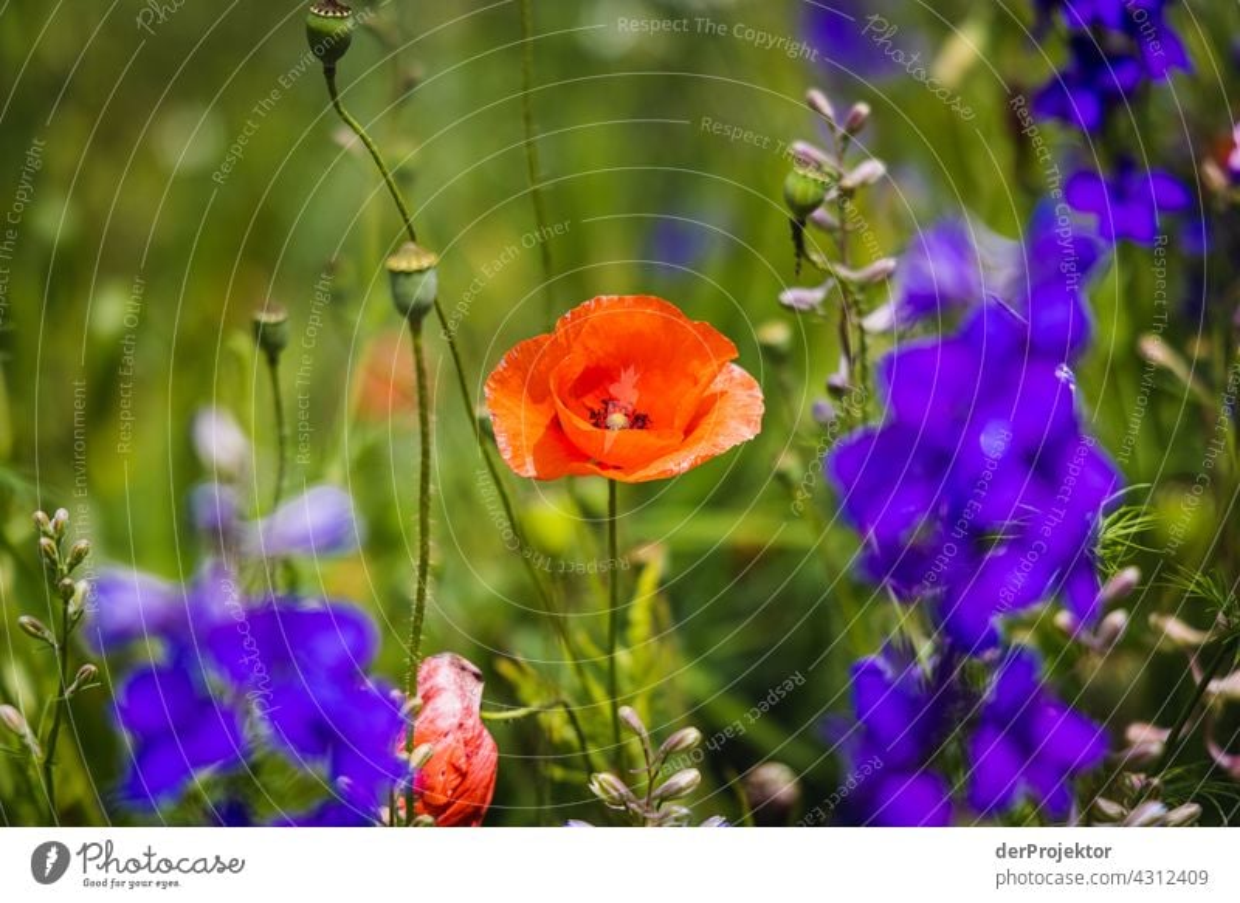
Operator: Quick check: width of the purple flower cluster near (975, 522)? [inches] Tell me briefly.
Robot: The purple flower cluster near (975, 522) measures 2.3 inches across.
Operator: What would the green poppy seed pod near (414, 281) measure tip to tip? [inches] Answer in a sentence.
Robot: Based on the photo, the length of the green poppy seed pod near (414, 281) is estimated at 0.7 inches.
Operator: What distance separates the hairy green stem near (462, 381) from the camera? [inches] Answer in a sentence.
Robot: By my estimate, the hairy green stem near (462, 381) is 20.0 inches from the camera.
